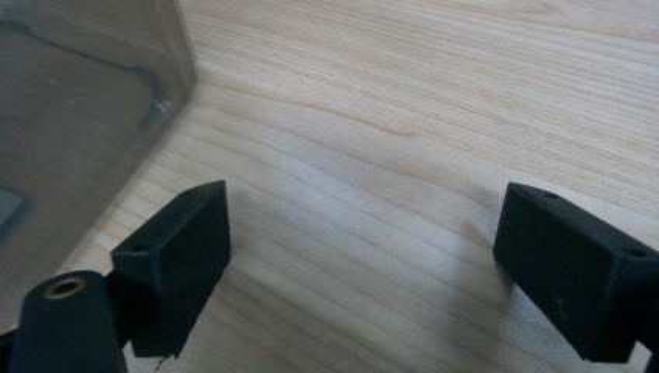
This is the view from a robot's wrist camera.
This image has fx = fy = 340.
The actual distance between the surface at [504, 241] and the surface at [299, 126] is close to 76 mm.
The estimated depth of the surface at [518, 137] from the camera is 120 mm.
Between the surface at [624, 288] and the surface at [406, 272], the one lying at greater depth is the surface at [406, 272].
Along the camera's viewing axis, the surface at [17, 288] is 95 mm out.
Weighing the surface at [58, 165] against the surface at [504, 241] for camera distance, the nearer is the surface at [504, 241].
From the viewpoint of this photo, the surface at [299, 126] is 123 mm away.
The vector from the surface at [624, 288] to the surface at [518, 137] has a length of 74 mm.
